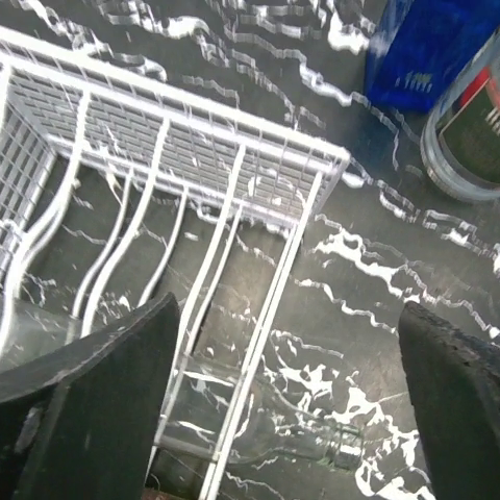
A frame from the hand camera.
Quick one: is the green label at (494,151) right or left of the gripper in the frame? right
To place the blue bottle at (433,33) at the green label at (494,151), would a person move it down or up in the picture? down
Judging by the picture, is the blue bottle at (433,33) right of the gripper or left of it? right
